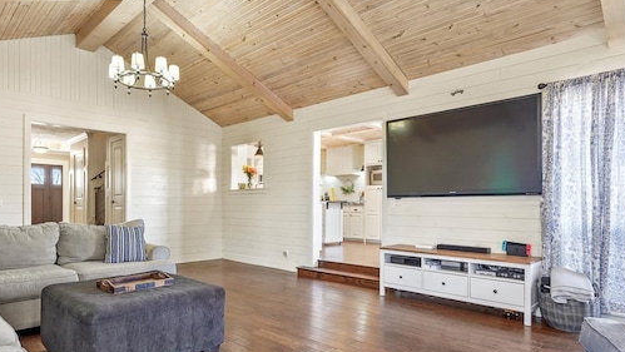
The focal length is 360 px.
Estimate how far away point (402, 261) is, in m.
4.410
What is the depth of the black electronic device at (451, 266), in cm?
402.3
